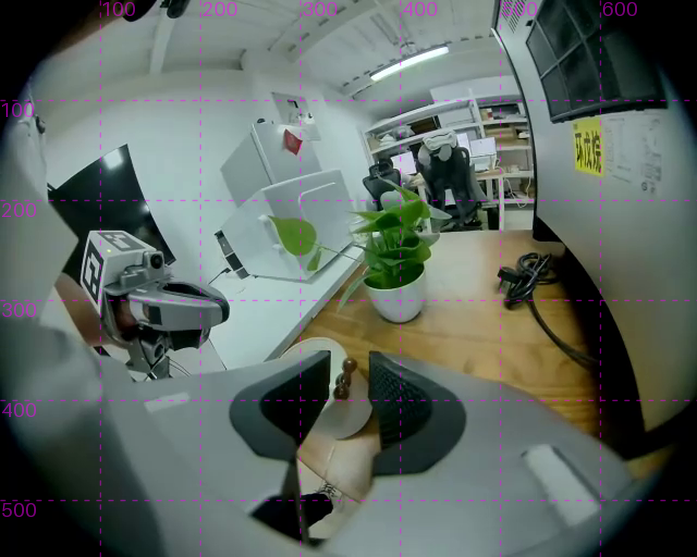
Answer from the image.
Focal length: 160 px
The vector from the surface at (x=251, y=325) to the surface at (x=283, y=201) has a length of 300mm.
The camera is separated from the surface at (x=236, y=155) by 829mm.
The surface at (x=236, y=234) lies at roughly 515mm from the camera.
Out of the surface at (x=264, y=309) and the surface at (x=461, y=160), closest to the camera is the surface at (x=264, y=309).
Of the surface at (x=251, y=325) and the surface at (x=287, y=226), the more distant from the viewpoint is the surface at (x=251, y=325).
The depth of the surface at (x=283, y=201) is 343mm.
